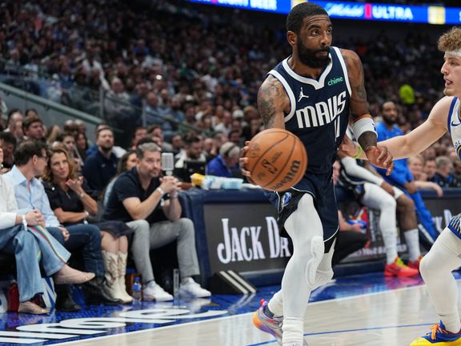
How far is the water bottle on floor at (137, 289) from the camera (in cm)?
749.2
